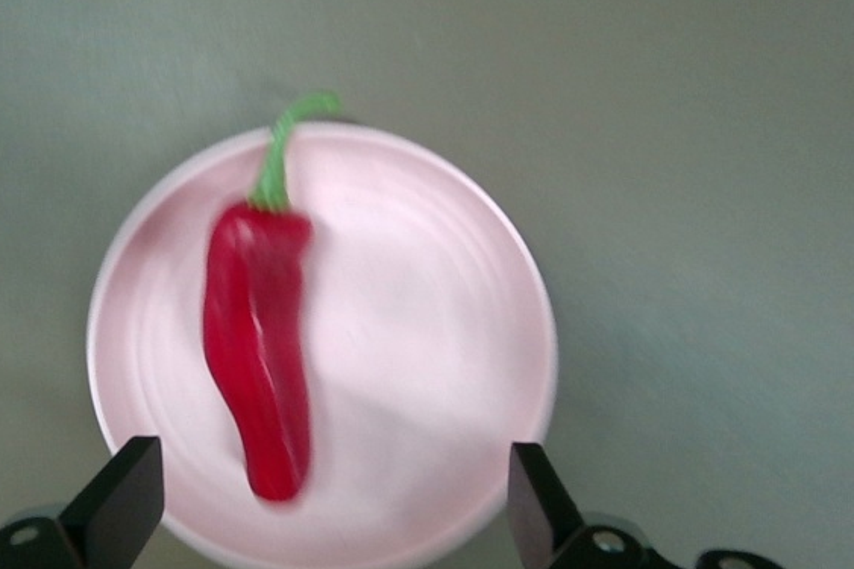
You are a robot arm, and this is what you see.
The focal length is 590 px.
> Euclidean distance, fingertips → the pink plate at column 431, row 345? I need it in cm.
11.2 centimeters.
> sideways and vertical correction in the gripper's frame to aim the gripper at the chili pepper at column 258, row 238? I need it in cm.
Left 3.4 centimeters / up 6.2 centimeters.
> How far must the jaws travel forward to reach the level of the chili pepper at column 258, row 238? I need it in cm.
6.7 centimeters.
